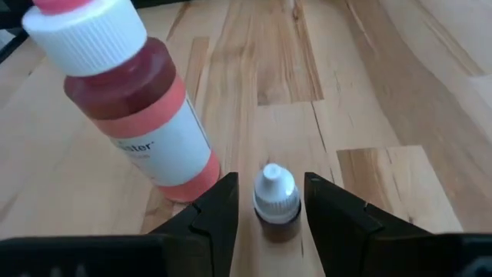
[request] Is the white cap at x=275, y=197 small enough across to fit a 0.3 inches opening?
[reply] no
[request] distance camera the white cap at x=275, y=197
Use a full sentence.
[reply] The depth at the white cap at x=275, y=197 is 3.7 inches.
